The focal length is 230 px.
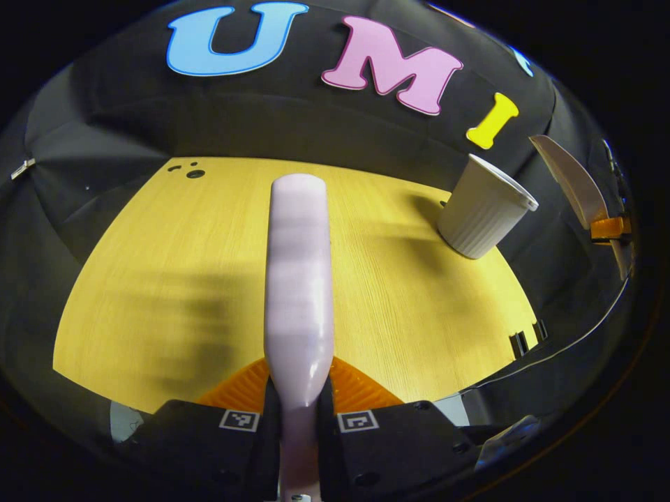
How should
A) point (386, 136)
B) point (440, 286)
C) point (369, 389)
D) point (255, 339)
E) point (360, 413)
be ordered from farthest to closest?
point (386, 136), point (440, 286), point (255, 339), point (369, 389), point (360, 413)

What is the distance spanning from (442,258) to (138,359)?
65.6 centimetres

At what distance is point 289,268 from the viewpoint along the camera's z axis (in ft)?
0.370

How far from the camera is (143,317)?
0.231 metres

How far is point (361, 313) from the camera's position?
35.5 centimetres

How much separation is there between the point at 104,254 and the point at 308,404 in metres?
0.494

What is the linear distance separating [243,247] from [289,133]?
47.0 centimetres

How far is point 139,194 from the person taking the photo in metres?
0.425

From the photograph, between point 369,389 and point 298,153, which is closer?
point 369,389

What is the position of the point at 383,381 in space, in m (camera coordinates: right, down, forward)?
(0.081, 0.215, 0.272)

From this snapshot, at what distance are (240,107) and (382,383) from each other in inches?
32.03

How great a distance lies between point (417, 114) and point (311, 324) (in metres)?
0.767

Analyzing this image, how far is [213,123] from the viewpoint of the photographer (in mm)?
516

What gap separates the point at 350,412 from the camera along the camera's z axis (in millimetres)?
67

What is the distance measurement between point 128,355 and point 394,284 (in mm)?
481

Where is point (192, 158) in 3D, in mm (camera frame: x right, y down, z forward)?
(-501, -394, 625)

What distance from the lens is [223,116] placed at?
0.501 m

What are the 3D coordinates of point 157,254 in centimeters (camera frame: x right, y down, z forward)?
(-32.8, 0.6, 32.0)

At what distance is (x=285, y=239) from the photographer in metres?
0.119

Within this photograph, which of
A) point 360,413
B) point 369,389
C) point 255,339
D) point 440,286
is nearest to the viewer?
point 360,413

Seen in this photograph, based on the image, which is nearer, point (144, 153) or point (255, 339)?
point (255, 339)

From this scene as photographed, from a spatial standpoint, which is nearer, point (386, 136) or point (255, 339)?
point (255, 339)

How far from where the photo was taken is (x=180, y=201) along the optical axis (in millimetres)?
444
